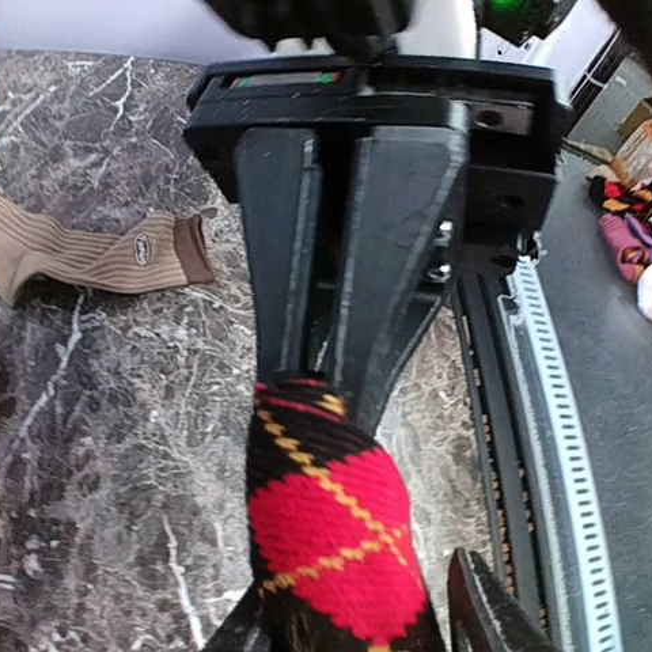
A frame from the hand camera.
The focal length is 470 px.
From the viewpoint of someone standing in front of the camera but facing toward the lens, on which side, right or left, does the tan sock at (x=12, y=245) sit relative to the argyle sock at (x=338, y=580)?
right

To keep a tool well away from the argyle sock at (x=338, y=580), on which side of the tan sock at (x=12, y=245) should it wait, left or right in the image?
left

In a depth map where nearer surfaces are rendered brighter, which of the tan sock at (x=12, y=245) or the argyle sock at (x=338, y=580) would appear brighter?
the argyle sock

